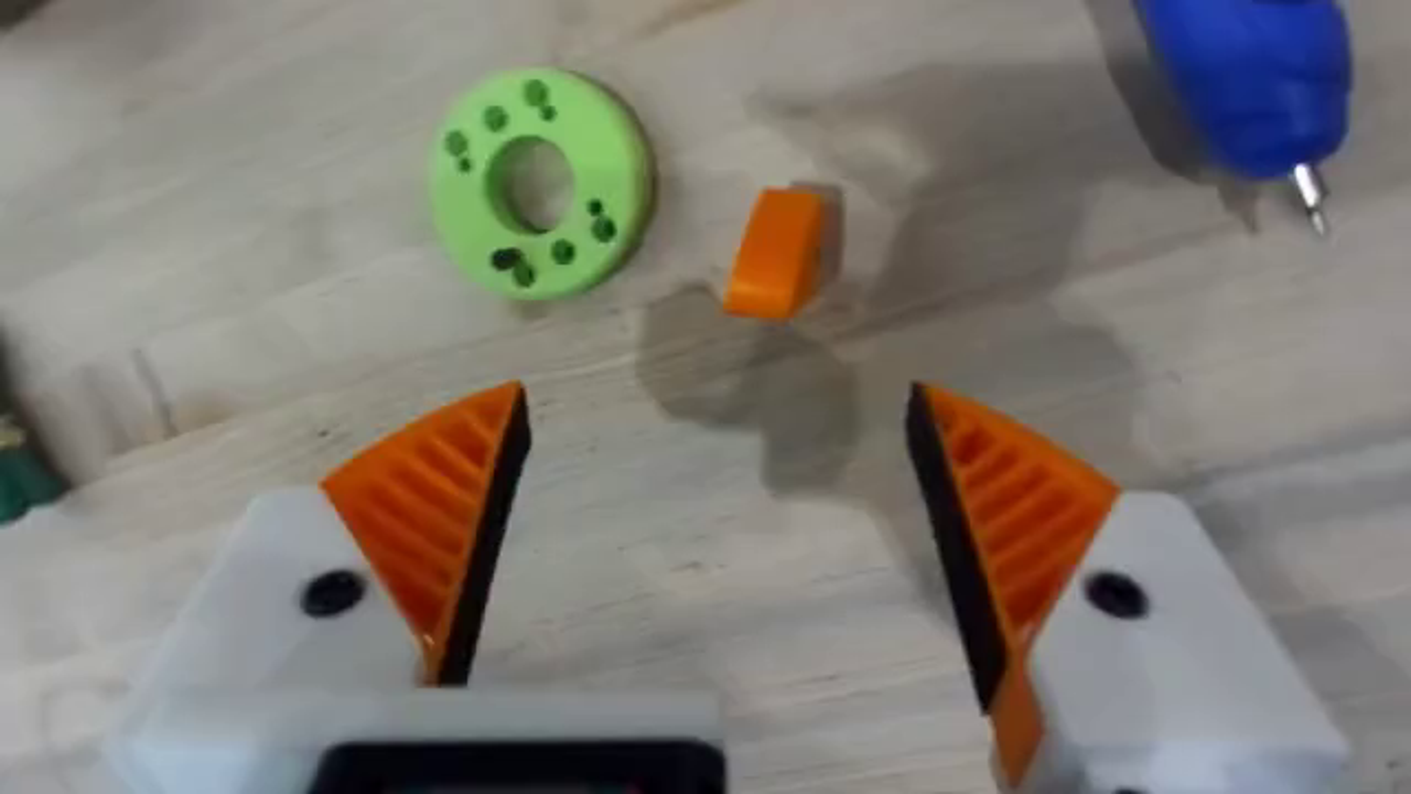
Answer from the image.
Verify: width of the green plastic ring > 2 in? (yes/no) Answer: Yes.
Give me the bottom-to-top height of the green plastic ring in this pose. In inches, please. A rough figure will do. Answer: 1
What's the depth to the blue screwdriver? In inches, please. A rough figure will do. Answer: 9
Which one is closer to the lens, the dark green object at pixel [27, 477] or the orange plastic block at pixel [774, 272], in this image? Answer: orange plastic block
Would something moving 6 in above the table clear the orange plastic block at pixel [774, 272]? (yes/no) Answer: Yes.
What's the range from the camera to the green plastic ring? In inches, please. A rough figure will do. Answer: 12
